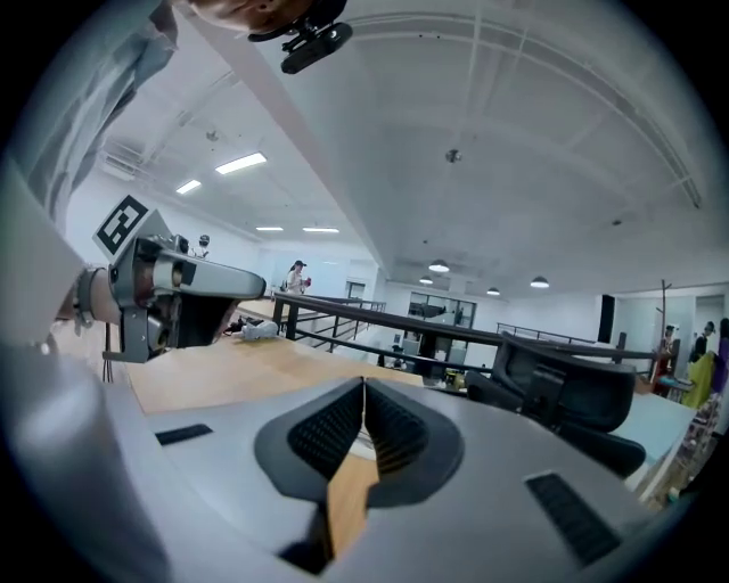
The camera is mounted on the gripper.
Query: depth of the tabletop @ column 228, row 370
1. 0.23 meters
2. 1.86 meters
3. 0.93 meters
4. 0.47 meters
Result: 4
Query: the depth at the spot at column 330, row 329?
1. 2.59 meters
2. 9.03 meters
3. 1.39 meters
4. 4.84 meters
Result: 1
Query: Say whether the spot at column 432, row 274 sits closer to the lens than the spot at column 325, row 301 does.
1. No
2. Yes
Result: 1
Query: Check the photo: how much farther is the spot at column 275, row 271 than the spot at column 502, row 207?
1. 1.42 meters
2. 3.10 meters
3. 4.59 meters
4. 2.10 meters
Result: 2
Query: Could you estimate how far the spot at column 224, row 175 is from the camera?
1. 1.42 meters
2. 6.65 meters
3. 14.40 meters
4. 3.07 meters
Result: 4
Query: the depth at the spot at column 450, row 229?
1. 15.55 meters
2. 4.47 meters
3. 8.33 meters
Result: 2
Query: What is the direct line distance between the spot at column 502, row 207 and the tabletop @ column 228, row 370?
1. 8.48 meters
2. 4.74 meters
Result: 2
